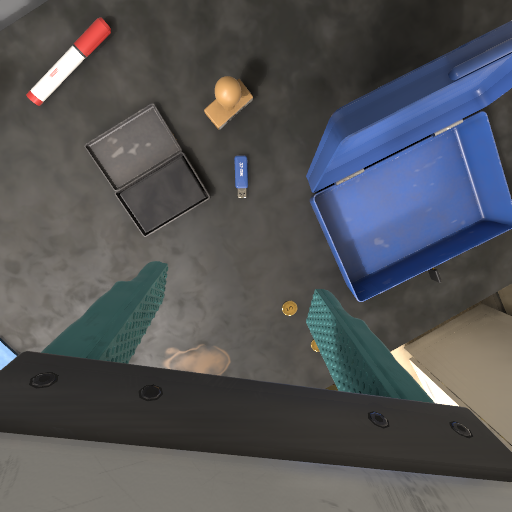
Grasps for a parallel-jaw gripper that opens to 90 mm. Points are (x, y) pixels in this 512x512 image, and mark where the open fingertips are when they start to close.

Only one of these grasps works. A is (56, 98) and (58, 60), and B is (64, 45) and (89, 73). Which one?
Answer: B

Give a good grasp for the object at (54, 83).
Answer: [[60, 52], [83, 76]]

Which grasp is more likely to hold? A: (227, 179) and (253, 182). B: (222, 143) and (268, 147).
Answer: A

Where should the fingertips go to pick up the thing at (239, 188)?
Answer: [[222, 174], [259, 179]]

